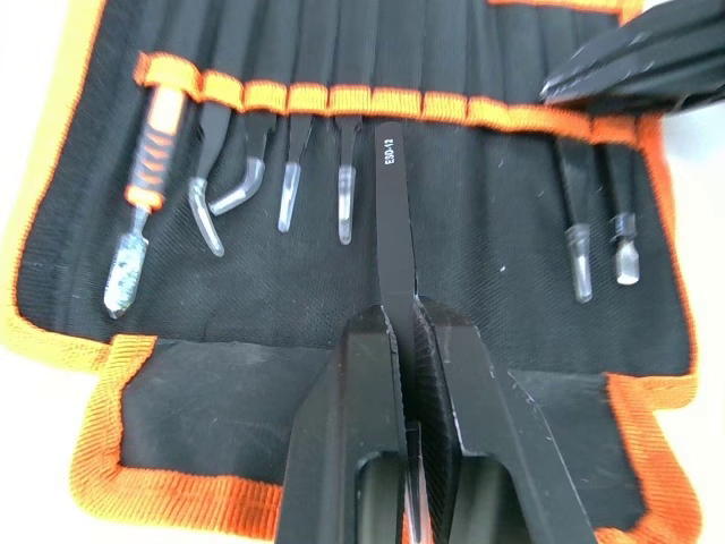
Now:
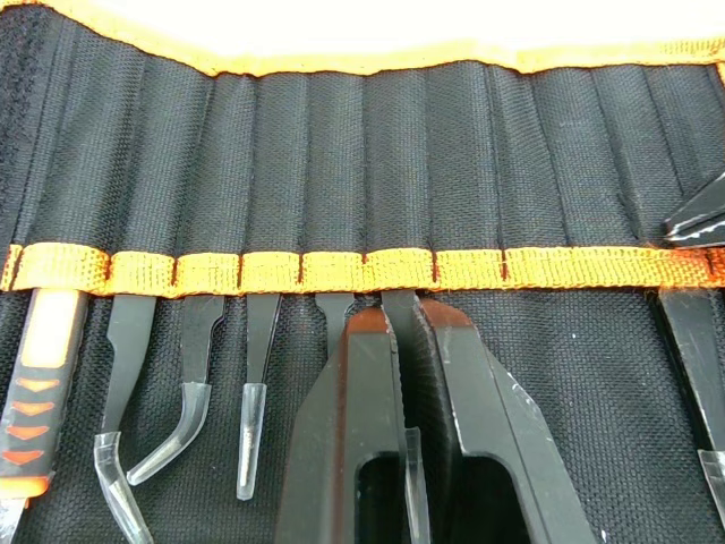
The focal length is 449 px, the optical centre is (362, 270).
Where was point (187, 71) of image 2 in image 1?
out of view
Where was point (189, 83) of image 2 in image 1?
out of view
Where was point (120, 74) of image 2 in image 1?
out of view
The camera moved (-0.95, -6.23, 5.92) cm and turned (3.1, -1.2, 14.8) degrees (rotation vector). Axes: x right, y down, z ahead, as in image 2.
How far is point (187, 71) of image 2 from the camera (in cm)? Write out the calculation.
Same point in image 1: out of view, so can't triangulate
Depth: about 12.4 cm
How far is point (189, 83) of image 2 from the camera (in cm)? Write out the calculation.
Same point in image 1: out of view, so can't triangulate
Depth: about 12.4 cm
